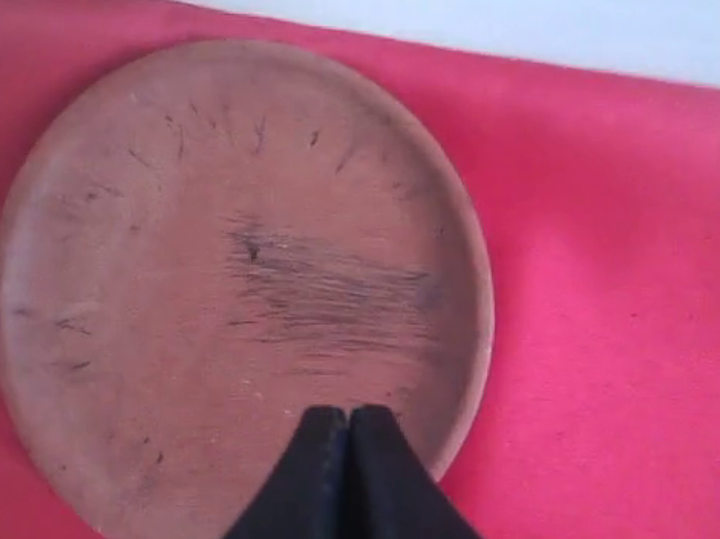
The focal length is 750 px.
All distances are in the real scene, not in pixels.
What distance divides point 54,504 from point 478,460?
0.13 meters

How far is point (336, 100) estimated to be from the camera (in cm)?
20.6

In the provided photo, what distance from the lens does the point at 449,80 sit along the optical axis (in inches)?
8.10

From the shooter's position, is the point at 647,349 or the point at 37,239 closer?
the point at 647,349

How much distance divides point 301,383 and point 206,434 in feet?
0.11

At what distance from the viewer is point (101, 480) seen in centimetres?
22.1

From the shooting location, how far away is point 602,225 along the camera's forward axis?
198 millimetres

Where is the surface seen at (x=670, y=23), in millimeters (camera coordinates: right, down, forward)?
(81, -65, 200)

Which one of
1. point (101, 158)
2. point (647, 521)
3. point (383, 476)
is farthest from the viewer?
point (101, 158)

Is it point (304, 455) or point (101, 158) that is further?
point (101, 158)

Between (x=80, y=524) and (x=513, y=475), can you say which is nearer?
(x=513, y=475)

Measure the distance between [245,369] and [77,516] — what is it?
2.95 inches

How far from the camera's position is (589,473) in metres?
0.20

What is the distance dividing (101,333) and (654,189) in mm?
161

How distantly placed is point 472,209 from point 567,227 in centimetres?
2.7

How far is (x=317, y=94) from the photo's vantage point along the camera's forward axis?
0.21 m

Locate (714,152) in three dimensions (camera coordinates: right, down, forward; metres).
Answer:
(0.089, -0.029, 0.192)

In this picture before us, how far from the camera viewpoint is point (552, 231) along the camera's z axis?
201mm

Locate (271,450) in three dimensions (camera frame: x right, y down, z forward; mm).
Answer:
(-25, 51, 214)

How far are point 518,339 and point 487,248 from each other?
0.03 meters

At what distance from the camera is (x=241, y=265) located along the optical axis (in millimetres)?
218

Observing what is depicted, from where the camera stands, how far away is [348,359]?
0.21m

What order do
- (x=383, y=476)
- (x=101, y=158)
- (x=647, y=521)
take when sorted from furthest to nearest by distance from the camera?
(x=101, y=158), (x=647, y=521), (x=383, y=476)
